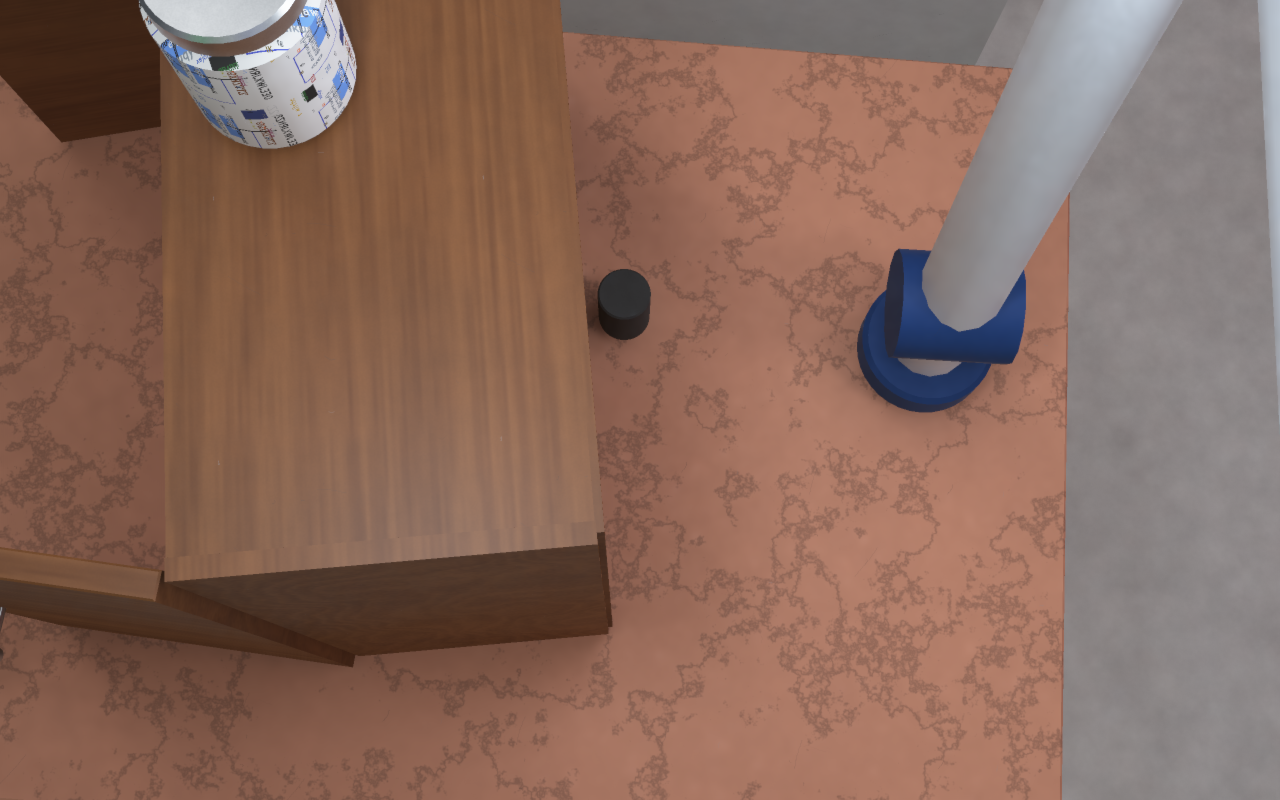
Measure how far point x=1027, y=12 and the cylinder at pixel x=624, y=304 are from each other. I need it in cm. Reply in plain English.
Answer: The 3D distance between point x=1027, y=12 and the cylinder at pixel x=624, y=304 comes to 135.3 cm.
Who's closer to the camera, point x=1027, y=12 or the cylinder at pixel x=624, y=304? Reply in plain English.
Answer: Weighing point x=1027, y=12 against the cylinder at pixel x=624, y=304 for camera distance, the nearer is the cylinder at pixel x=624, y=304.
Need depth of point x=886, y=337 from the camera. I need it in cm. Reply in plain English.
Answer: Looking through the camera, point x=886, y=337 is about 107.2 cm away.
